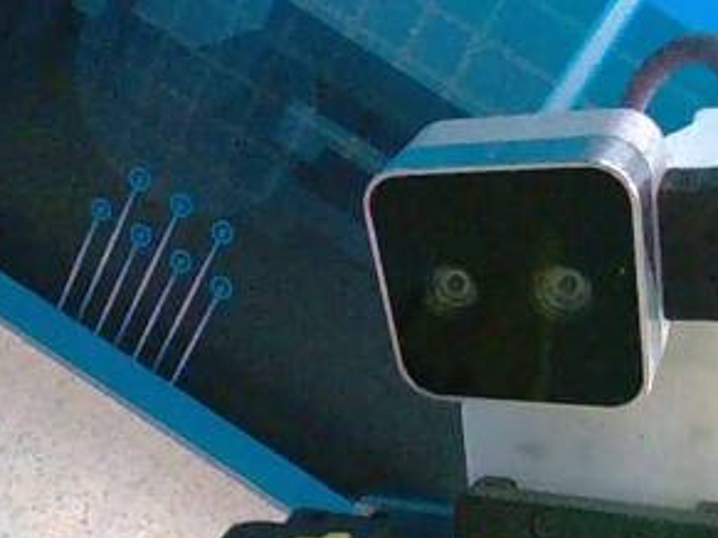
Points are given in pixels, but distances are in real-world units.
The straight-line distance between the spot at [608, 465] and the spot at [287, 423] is 0.60 meters.
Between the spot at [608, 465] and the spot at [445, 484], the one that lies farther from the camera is the spot at [445, 484].
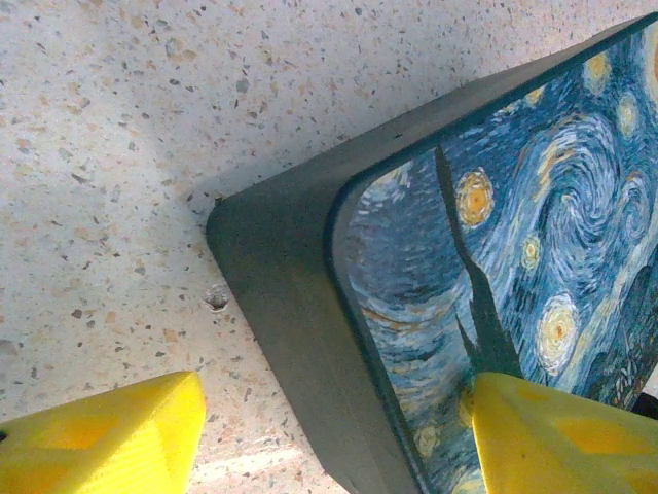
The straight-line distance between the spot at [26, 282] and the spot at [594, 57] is 0.17 meters.
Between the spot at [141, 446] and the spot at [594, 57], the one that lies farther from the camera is the spot at [594, 57].
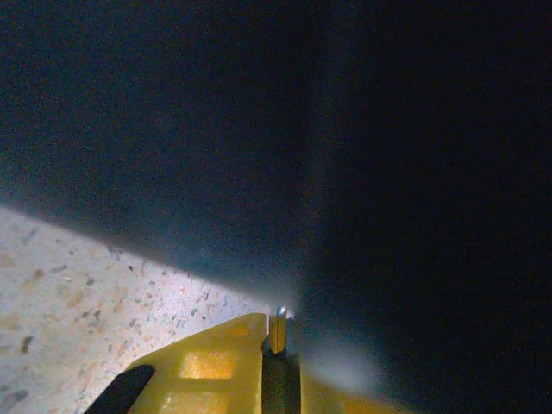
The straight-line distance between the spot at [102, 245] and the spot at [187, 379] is 0.04 meters.
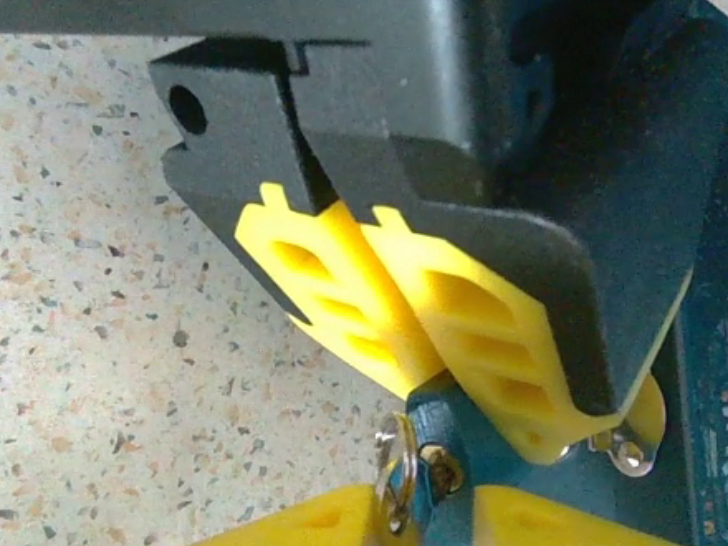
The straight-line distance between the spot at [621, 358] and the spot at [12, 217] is 0.12 meters.
